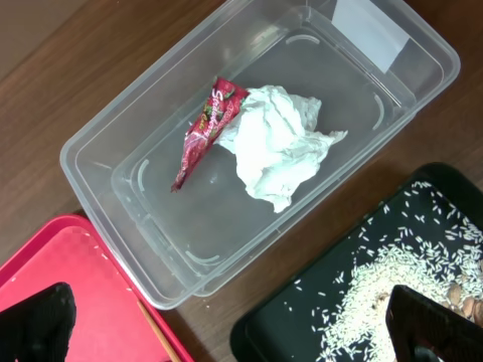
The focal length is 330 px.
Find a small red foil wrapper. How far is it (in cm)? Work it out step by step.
Position in the image: (220, 110)
Endpoints: (174, 191), (234, 84)
Size in the image = sqrt((234 - 174)^2 + (191 - 84)^2) = 123 px
True size ≈ 13.5 cm
Distance from the camera = focal length * true size / size in the image = 330 * 13.5 / 123 = 36.2 cm
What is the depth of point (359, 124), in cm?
35.7
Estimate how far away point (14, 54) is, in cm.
47.2
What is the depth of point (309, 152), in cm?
33.5
